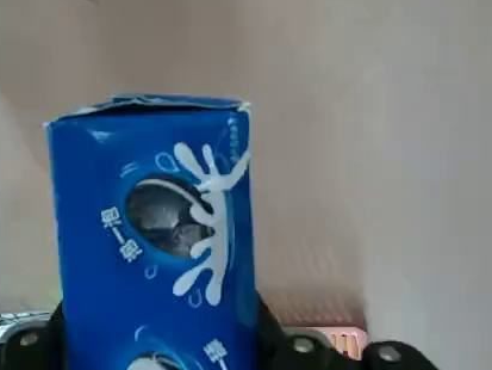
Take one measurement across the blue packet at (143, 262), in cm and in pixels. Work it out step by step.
Actual size ≈ 4.4 cm
Edges: (61, 266), (253, 257)
Apparent size = √((253 - 61)² + (266 - 257)²) = 192 px
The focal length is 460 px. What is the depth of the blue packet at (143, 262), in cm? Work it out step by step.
Distance = focal length · actual size / apparent size = 460 · 4.4 / 192 = 10.5 cm
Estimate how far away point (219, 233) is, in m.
0.10
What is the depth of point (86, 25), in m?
0.56
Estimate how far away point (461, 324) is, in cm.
73.6
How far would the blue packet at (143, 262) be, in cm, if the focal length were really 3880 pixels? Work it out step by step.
Distance = focal length · actual size / apparent size = 3880 · 4.4 / 192 = 88.9 cm
